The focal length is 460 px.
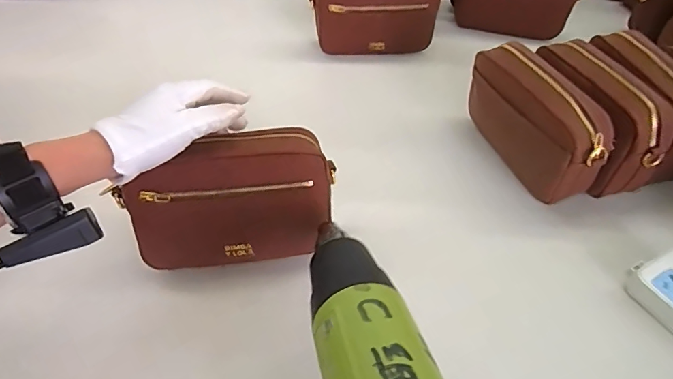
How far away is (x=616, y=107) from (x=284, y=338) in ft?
1.391

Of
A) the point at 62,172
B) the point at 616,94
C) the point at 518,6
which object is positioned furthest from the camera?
the point at 518,6

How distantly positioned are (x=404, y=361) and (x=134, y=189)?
0.933ft

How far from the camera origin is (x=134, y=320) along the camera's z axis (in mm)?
435

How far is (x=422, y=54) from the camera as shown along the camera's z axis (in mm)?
762

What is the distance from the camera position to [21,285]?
0.461 meters

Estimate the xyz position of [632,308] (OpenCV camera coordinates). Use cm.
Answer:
(29.6, 11.9, 45.7)

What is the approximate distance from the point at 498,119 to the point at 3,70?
2.380 ft

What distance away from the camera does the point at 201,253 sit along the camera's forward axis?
45.5cm

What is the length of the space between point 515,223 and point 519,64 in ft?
0.601

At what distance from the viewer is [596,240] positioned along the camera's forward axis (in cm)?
50.8

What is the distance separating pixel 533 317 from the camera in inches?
17.89

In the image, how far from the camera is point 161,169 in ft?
1.341

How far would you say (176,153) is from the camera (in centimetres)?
39.3

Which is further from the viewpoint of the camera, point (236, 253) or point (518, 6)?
point (518, 6)

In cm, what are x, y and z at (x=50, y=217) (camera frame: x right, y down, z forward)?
(-22.5, 2.2, 35.9)

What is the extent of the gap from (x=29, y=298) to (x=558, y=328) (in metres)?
0.521

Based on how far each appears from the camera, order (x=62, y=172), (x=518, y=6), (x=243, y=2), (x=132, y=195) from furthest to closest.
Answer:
(x=243, y=2), (x=518, y=6), (x=132, y=195), (x=62, y=172)

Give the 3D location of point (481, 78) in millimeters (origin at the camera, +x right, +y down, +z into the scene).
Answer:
(182, -140, 574)

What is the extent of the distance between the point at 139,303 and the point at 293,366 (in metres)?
0.164

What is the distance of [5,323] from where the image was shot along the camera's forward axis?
1.427 feet

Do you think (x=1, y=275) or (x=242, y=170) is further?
(x=1, y=275)

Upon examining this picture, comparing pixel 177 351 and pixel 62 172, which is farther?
pixel 177 351
